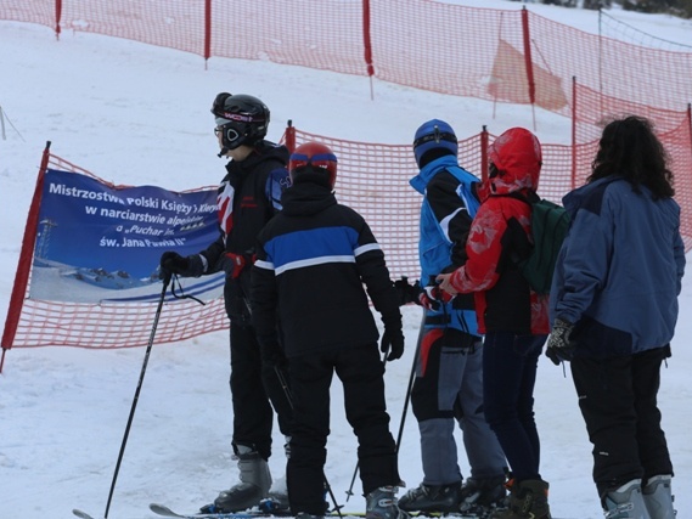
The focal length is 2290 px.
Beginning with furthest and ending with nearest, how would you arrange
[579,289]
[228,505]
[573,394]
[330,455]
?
[573,394]
[330,455]
[228,505]
[579,289]

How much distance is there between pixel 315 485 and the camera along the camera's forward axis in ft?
33.6

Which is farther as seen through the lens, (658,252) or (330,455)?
(330,455)

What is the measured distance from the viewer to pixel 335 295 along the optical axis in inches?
398

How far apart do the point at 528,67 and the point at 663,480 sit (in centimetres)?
2575

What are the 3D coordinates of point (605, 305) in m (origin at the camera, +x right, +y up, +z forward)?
(1.05, -0.19, 9.33)

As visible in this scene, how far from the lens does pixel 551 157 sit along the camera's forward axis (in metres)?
26.8

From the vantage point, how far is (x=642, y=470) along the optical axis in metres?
9.44

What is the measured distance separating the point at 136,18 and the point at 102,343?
959 inches

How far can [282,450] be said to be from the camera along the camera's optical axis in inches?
547

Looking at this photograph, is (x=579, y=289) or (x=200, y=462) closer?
(x=579, y=289)

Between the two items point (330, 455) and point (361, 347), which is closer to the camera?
point (361, 347)

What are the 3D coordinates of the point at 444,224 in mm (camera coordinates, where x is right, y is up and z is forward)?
(467, 167, 10876)

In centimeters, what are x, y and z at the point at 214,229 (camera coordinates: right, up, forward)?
(-92, 21, 1604)

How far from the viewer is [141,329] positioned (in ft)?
53.7

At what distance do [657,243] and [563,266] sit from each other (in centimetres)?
43

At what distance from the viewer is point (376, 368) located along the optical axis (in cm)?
1024

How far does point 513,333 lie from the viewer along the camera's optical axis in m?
10.1

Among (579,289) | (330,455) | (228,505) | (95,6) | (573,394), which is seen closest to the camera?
(579,289)

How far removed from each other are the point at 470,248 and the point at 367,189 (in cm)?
1143

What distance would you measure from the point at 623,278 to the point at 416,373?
7.40 feet

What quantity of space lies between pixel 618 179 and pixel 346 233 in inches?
54.0

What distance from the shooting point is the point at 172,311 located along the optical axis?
1715cm
